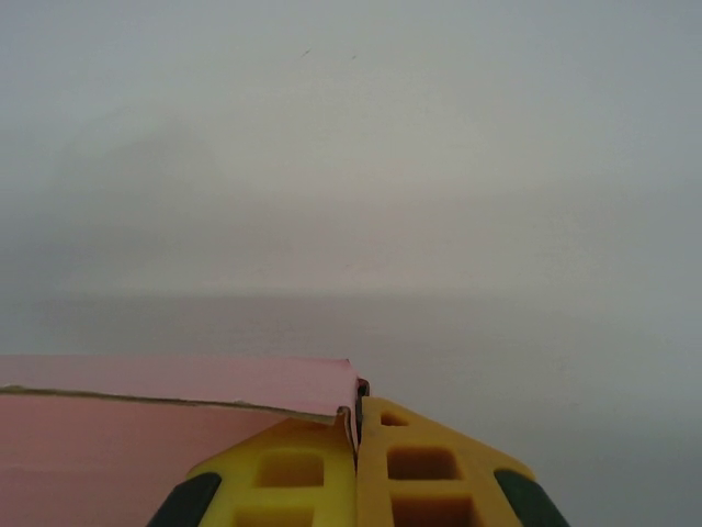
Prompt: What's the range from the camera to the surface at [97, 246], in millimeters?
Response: The surface at [97, 246] sits about 256 mm away.

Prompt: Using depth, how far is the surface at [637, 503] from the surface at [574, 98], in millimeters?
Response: Straight line: 231 mm.

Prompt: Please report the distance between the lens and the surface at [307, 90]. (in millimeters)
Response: 308 mm, roughly.

